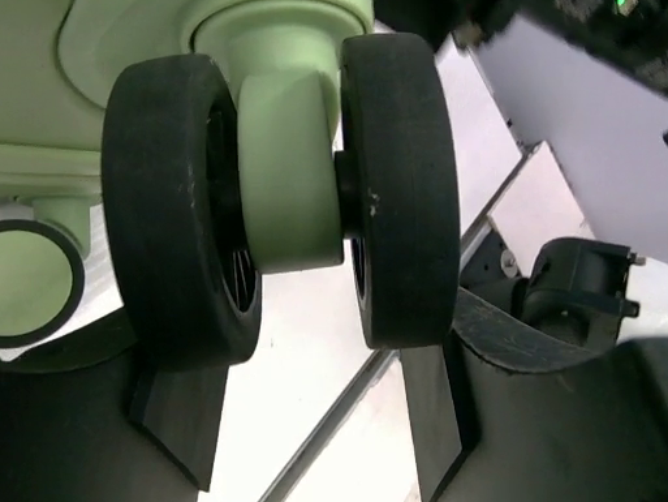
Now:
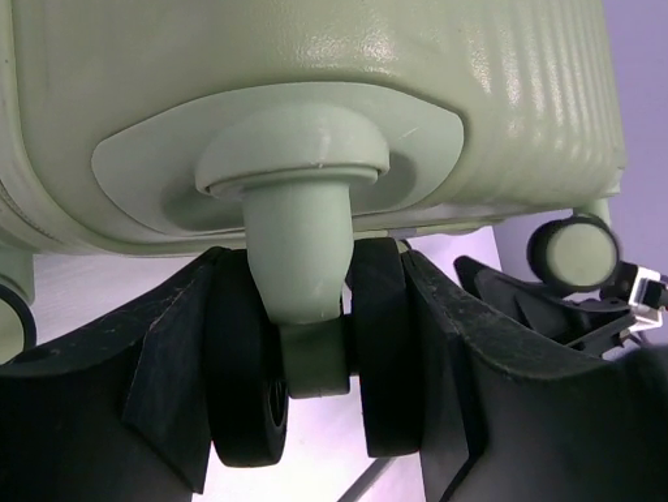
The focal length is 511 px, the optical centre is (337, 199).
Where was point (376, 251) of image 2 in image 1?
moved
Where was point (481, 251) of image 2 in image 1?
[461, 90]
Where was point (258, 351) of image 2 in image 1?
moved
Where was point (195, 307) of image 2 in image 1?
on the gripper
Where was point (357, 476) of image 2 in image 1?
[299, 443]
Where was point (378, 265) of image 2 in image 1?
moved
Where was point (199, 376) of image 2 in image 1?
on the gripper
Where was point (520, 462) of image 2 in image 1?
on the gripper
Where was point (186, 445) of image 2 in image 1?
on the gripper
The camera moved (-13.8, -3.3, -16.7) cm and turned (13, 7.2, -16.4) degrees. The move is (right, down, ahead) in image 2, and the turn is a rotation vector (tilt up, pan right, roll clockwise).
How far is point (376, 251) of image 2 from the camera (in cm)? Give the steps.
Match in image 1: it moved, so can't triangulate
Estimated depth ~ 12.7 cm
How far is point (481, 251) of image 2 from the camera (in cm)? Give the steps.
Match in image 1: (461, 90)
Lens distortion: small
With the camera's turn undone = (461, 90) rotated by (-13, -7.2, 16.4) degrees = (402, 236)
Parallax in x = 402 - 481 = -79 px
Pixels from centre = 402 - 337 = 65 px
Depth = (focal length * move right - pixels from centre * move ahead) / parallax = (511 * (-13.8) - 65 * (-16.7)) / (-79) = (-7051.8 - (-1085.5)) / (-79) = -5966.3 / (-79) = 75.5 cm
